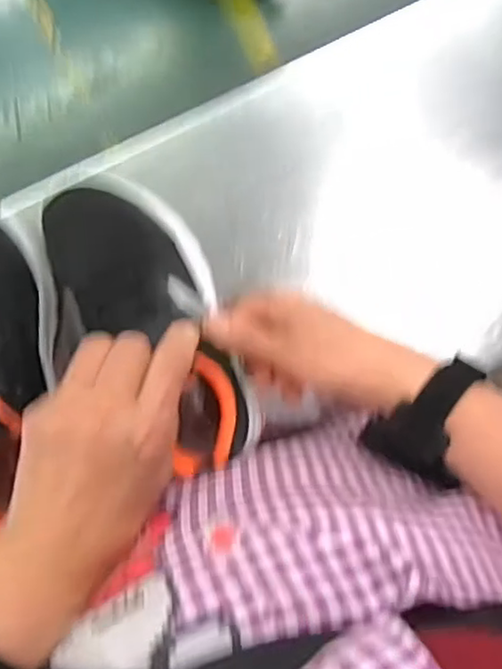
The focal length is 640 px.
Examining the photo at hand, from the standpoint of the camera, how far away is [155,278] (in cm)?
39.4

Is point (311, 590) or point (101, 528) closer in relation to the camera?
point (311, 590)

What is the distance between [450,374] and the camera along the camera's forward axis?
1.161 ft

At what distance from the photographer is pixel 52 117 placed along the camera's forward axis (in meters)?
0.48

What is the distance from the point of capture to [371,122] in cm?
123.1

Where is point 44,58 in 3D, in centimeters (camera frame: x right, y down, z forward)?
(-15.1, -20.5, 48.4)

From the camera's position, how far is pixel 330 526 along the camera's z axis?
309 millimetres

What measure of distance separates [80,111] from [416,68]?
0.85 metres

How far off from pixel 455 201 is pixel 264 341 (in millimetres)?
991

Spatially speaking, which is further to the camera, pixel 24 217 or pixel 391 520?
pixel 24 217

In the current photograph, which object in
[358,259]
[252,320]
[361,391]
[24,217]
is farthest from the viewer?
[358,259]

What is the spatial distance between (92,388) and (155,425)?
3.4cm

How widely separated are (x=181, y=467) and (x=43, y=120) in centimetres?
27.9

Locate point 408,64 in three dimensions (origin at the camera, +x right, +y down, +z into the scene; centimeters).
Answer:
(29.5, -50.8, 114.1)

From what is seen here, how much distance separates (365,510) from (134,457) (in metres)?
0.11

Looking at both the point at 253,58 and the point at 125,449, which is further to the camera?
the point at 253,58

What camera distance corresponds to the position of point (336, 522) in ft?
1.01

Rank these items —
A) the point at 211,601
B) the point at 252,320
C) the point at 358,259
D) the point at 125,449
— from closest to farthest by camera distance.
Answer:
the point at 211,601 → the point at 125,449 → the point at 252,320 → the point at 358,259

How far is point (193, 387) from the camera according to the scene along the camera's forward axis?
0.44 metres

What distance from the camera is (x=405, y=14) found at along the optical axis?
108.1 centimetres

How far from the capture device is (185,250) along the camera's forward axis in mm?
433

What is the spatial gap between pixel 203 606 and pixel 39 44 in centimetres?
40.9

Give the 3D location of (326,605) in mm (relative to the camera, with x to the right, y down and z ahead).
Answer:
(32, 112, 272)
